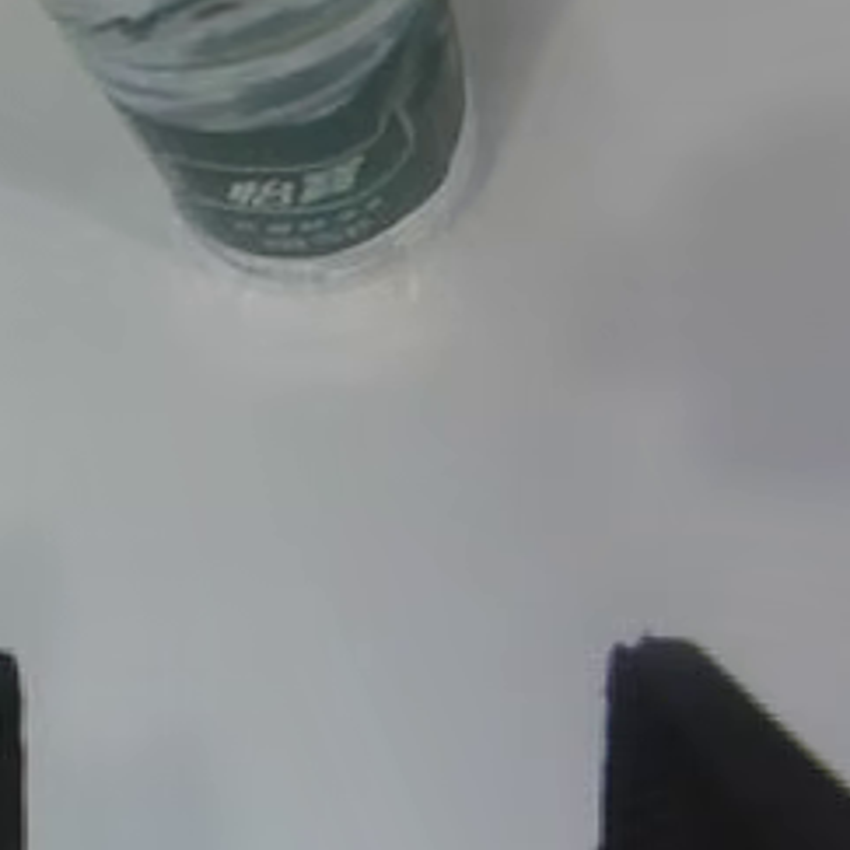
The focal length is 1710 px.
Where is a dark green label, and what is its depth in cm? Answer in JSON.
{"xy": [302, 190], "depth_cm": 28.4}
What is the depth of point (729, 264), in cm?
32.4
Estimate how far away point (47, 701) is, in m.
0.32
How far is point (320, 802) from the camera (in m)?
0.30
